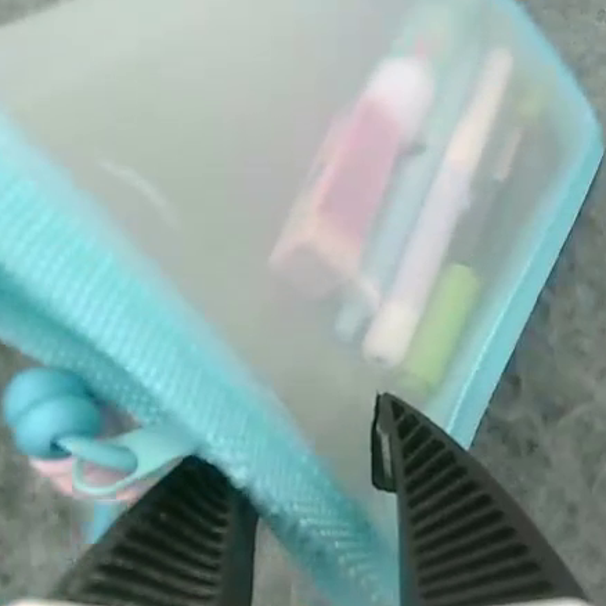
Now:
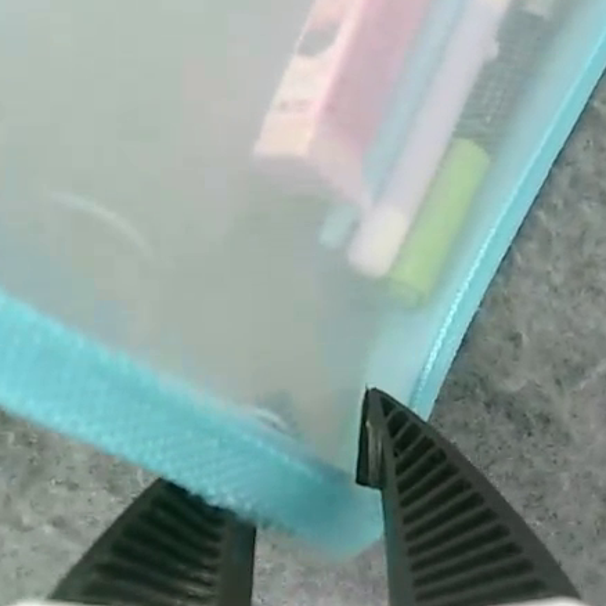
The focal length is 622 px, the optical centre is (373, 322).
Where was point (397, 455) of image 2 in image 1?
on the gripper
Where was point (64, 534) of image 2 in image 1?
hidden
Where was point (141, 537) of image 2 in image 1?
on the gripper
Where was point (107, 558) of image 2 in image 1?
on the gripper
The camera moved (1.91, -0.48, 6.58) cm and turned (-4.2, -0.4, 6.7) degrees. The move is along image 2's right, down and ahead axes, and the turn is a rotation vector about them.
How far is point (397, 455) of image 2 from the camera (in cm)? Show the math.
In image 1: it moves with the camera, so can't triangulate
Estimated depth: about 11.1 cm
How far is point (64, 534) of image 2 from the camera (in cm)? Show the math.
In image 1: hidden, so can't triangulate
Estimated depth: about 14.2 cm
